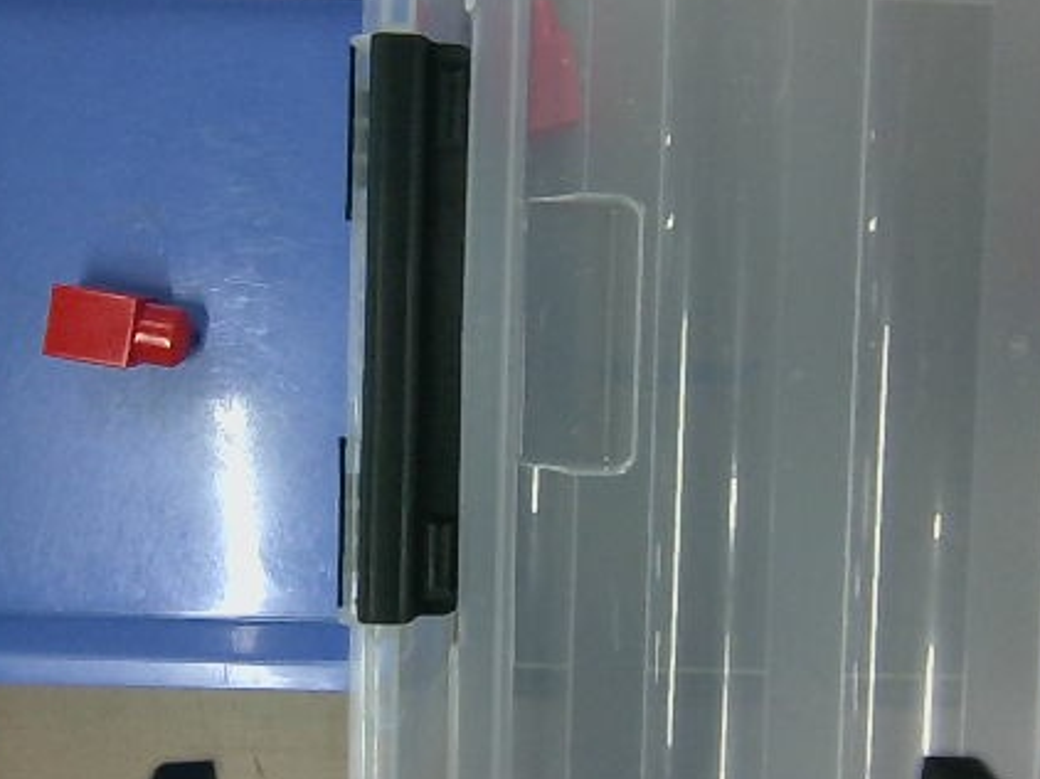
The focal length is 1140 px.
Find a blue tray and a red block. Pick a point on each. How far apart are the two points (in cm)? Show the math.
Blue tray: pixel (72, 97), depth ≈ 51.2 cm
Red block: pixel (99, 329), depth ≈ 48.6 cm
Offset in the image plane ≈ 10.7 cm
Depth offset = 51.2 - 48.6 = 2.6 cm
Total distance = √(offset in the image plane² + depth offset²) = √(10.7² + 2.6²) = 11.0 cm
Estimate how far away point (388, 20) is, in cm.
34.3
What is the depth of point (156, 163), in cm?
51.3
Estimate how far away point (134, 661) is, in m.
0.50
